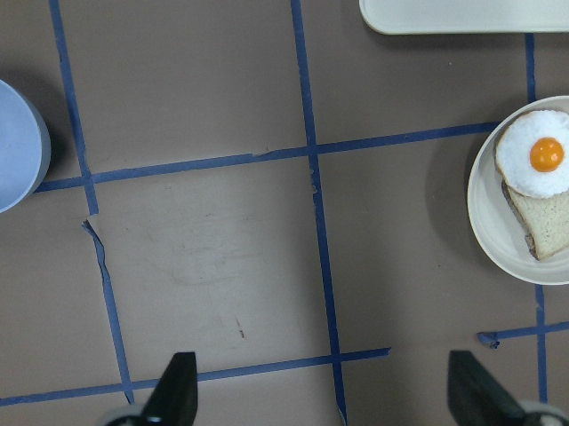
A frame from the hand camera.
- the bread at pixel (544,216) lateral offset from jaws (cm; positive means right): 26.0
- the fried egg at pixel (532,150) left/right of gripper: right
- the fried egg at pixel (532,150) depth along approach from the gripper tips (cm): 27.2
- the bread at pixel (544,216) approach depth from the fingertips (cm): 28.5
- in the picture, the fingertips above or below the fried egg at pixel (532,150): below
